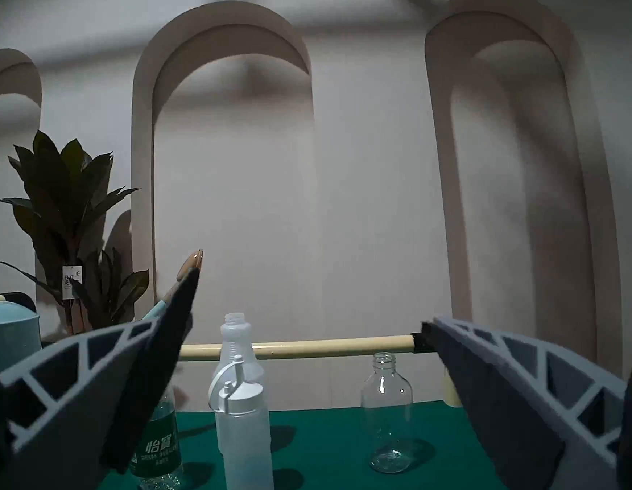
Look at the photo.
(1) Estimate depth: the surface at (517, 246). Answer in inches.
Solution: Its depth is about 62.7 inches.
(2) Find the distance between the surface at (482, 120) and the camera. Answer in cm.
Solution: The camera is 161.3 centimeters from the surface at (482, 120).
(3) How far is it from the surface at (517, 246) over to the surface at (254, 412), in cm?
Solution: About 159.4 centimeters.
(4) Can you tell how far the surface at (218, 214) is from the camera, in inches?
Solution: It's roughly 64.1 inches from the lens.
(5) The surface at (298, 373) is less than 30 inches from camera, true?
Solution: no
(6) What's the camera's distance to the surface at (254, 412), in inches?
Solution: Approximately 14.2 inches.
